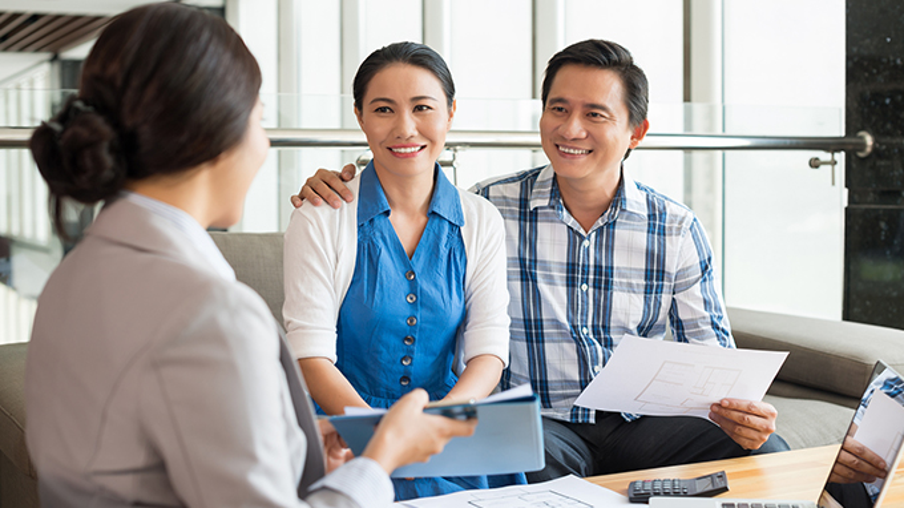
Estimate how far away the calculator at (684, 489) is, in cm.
121.3
